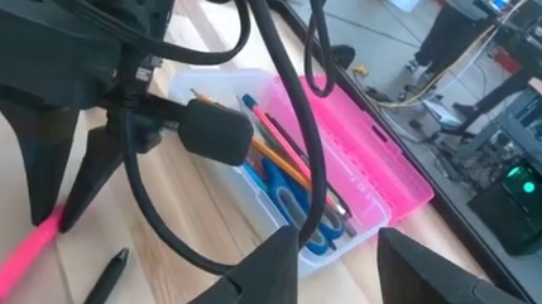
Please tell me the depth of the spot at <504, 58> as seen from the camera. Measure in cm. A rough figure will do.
312cm

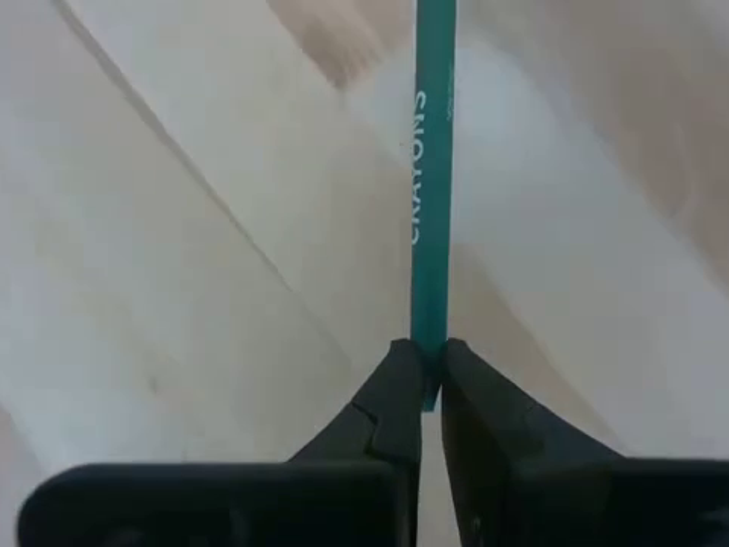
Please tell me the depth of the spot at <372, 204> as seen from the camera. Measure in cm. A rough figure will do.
13cm

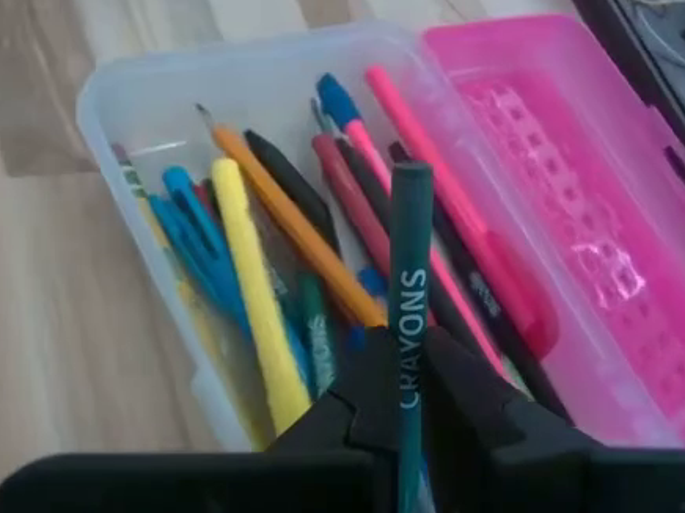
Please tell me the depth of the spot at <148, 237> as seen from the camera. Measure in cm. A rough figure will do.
14cm

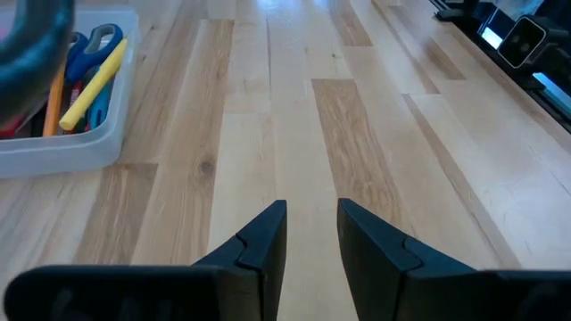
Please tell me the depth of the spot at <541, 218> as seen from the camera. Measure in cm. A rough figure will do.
20cm

